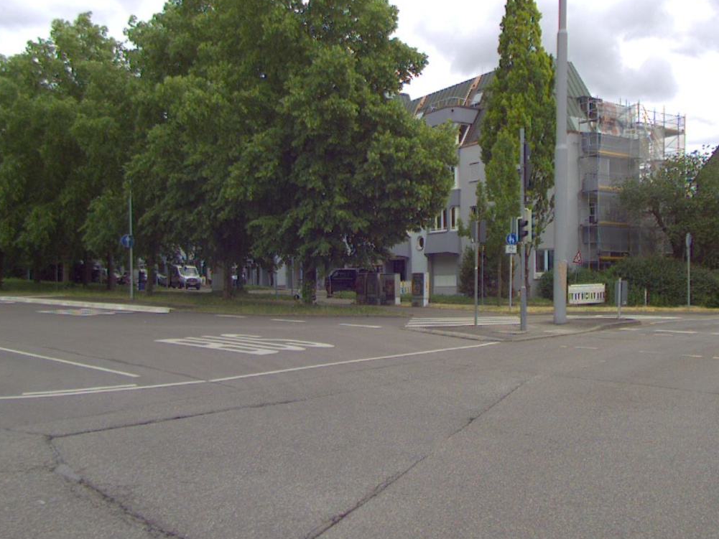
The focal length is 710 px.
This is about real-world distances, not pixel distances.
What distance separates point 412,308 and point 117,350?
14743 millimetres

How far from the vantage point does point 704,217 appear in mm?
37203

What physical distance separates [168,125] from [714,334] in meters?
22.6

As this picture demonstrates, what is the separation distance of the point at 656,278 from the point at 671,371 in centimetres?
2851

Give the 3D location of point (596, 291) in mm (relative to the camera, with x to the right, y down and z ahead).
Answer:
(12730, 1123, 37980)

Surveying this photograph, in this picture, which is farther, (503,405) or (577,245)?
(577,245)

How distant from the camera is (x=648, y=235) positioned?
43842 millimetres

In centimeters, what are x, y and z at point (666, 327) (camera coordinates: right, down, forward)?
(828, 151, 1907)

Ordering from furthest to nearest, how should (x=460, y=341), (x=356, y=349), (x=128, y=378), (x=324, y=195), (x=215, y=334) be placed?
(x=324, y=195), (x=215, y=334), (x=460, y=341), (x=356, y=349), (x=128, y=378)

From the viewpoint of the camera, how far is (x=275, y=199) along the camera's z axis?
1131 inches

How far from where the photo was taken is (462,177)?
47035 millimetres

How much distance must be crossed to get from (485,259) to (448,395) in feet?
100

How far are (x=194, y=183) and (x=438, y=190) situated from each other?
10.9 m

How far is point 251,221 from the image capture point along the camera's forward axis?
2491 cm

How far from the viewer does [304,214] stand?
24.9 meters

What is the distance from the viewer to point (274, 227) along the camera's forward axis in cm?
2530

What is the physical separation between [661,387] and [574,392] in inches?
51.3

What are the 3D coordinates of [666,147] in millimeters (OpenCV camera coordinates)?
(19743, -7529, 45871)

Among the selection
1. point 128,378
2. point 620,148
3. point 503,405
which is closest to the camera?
point 503,405

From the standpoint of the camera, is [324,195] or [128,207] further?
[128,207]

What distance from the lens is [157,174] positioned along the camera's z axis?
99.0 ft

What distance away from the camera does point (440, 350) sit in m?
13.9

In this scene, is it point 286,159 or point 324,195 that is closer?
point 324,195
